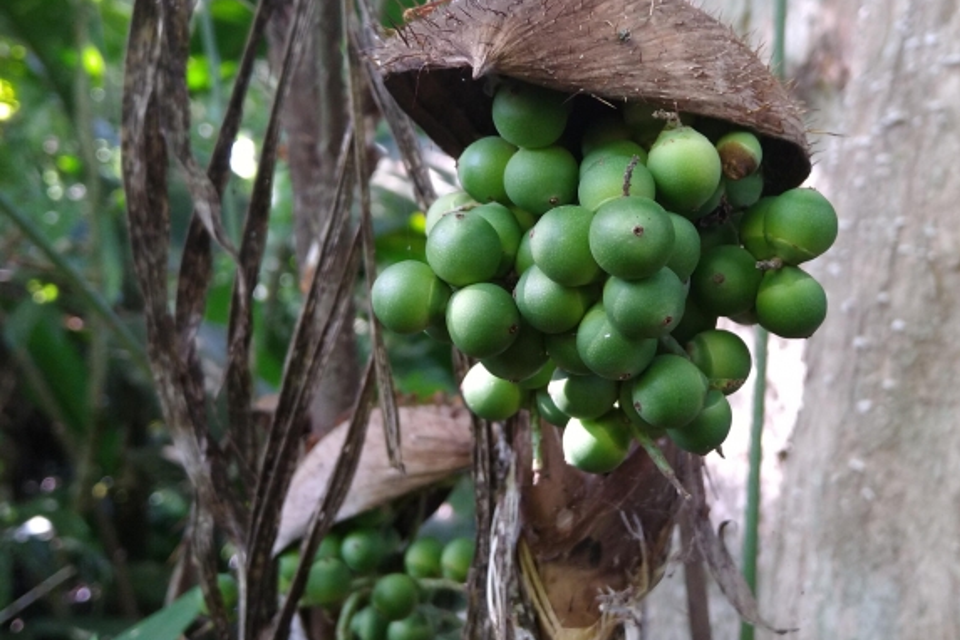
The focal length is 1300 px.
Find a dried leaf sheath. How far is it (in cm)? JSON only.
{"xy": [587, 59], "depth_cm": 28.9}
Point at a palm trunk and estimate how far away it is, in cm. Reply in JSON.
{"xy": [557, 580], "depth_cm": 34.9}
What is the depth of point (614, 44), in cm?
29.2
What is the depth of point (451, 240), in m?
0.292
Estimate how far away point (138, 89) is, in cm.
40.9
